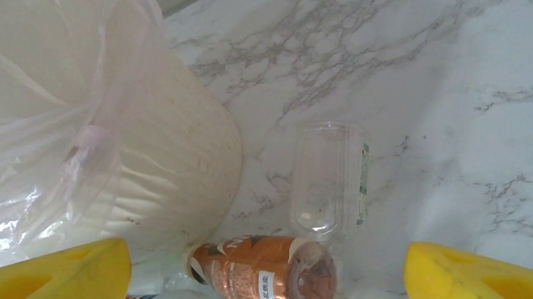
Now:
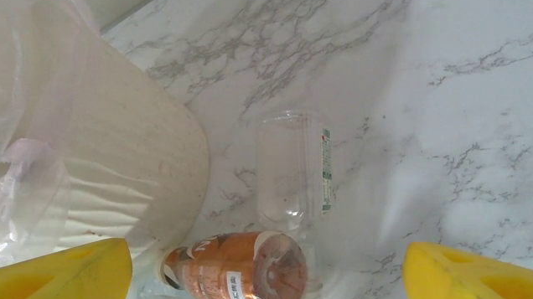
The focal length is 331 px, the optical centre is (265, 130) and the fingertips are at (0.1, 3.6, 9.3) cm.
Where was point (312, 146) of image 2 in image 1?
[352, 160]
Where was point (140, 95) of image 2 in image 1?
[187, 91]
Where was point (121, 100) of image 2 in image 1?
[171, 96]
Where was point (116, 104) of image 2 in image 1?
[166, 99]
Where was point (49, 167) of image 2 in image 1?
[107, 154]
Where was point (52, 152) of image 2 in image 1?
[112, 140]
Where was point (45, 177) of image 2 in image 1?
[103, 163]
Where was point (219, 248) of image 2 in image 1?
[252, 247]
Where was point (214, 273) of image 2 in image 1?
[246, 271]
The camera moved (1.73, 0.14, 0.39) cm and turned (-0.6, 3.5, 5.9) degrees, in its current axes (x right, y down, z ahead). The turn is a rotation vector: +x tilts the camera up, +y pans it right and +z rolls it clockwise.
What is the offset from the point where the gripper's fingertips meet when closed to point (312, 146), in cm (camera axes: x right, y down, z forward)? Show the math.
Same point in image 1: (352, 160)
Lens distortion: small
Corrected for the turn = (352, 160) rotated by (0.6, -3.5, -5.9) degrees = (333, 148)
Shift in x = 333 - 312 = 21 px
Pixels from centre = 333 - 265 = 68 px
Depth = (focal length · move right - pixels from centre · move ahead) / shift = (331 · 1.73 - 68 · 0.39) / 21 = (572.63 - 26.52) / 21 = 546.11 / 21 = 26.0 cm
Right of the camera = (x - centre x) · depth / focal length = (312 - 265) · 26.0 / 331 = 3.7 cm
Down from the camera = (y - centre y) · depth / focal length = (146 - 130) · 26.0 / 331 = 1.3 cm
From the fingertips = (right, down, depth) - fingertips = (3.7, 1.3, 26.0) - (0.1, 3.6, 9.3) = (3.6, -2.3, 16.7) cm
Would closing now pinch that exact spot? no
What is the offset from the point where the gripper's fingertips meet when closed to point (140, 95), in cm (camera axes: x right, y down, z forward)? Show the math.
Same point in image 1: (187, 91)
Lens distortion: small
Corrected for the turn = (187, 91) rotated by (0.6, -3.5, -5.9) degrees = (161, 96)
Shift in x = 161 - 140 = 21 px
Pixels from centre = 161 - 265 = -104 px
Depth = (focal length · move right - pixels from centre · move ahead) / shift = (331 · 1.73 - (-104) · 0.39) / 21 = (572.63 - (-40.56)) / 21 = 613.19 / 21 = 29.2 cm
Right of the camera = (x - centre x) · depth / focal length = (140 - 265) · 29.2 / 331 = -11.0 cm
Down from the camera = (y - centre y) · depth / focal length = (95 - 130) · 29.2 / 331 = -3.1 cm
From the fingertips = (right, down, depth) - fingertips = (-11.0, -3.1, 29.2) - (0.1, 3.6, 9.3) = (-11.1, -6.7, 19.9) cm
Would closing now pinch that exact spot? no
